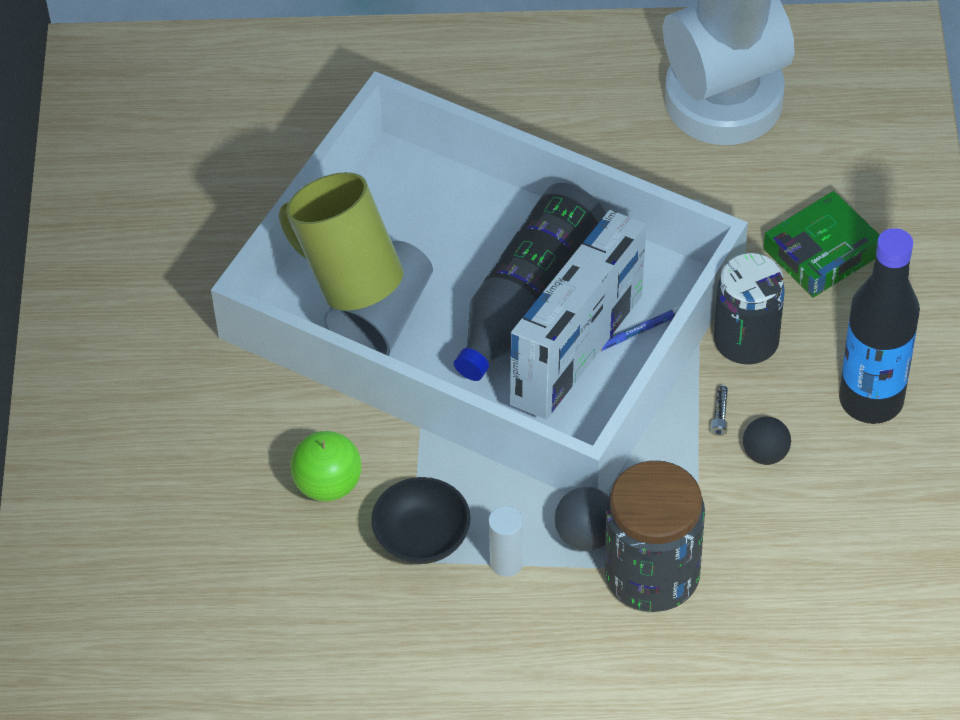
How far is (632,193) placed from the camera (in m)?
2.698

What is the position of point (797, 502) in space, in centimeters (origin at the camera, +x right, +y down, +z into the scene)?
(28.4, 12.8, 257.0)

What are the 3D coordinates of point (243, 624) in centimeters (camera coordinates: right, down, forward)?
(-20.7, 23.1, 250.9)

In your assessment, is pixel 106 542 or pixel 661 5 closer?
pixel 106 542

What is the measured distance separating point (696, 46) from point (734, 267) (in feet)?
0.805

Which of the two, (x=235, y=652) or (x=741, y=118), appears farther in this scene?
(x=741, y=118)

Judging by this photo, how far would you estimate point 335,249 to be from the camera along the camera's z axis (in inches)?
101.14

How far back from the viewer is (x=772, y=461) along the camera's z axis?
2572mm

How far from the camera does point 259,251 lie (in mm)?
2667

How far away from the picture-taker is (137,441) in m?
2.624

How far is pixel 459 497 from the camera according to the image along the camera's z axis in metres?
2.550

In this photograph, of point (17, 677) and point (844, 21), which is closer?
point (17, 677)

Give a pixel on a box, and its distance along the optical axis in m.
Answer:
[577, 314], 2.556 m

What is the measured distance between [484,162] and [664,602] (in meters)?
0.521

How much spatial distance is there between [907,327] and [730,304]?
0.568 ft

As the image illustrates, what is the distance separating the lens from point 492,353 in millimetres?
2621

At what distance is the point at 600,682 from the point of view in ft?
8.096

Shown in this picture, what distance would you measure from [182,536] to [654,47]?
0.724 meters
